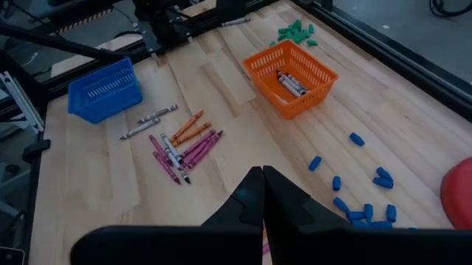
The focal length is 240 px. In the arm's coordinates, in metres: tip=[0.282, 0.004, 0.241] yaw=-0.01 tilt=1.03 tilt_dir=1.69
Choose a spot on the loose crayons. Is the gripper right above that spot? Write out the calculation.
Loose crayons: pixel (184, 138)
Going straight down, the gripper lands: below the image
Error right in the image ≈ -0.165 m
Error up in the image ≈ 0.220 m
Image right, in the arm's axes = (cos(yaw), sin(yaw)) = (cos(-0.01), sin(-0.01)) = (1.000, -0.010)
Image up, in the arm's axes = (-sin(yaw), cos(yaw)) = (0.010, 1.000)
Move = error right × image right + error up × image up = -0.165 × (1.000, -0.010) + 0.220 × (0.010, 1.000) = (-0.163, 0.222) m
Target = tip + move = (0.282, 0.004) + (-0.163, 0.222) = (0.119, 0.226) m
Length of the move = √((-0.163)² + 0.222²) = 0.275 m
Lined up (within 0.02 m)? 0.275 ≥ 0.02, so no
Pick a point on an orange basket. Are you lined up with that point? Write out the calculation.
Orange basket: pixel (254, 70)
Going straight down, the gripper lands: below the image
Error right in the image ≈ -0.022 m
Error up in the image ≈ 0.354 m
Image right, in the arm's axes = (cos(yaw), sin(yaw)) = (cos(-0.01), sin(-0.01)) = (1.000, -0.010)
Image up, in the arm's axes = (-sin(yaw), cos(yaw)) = (0.010, 1.000)
Move = error right × image right + error up × image up = -0.022 × (1.000, -0.010) + 0.354 × (0.010, 1.000) = (-0.018, 0.354) m
Target = tip + move = (0.282, 0.004) + (-0.018, 0.354) = (0.264, 0.358) m
Length of the move = √((-0.018)² + 0.354²) = 0.354 m
Lined up (within 0.02 m)? 0.354 ≥ 0.02, so no
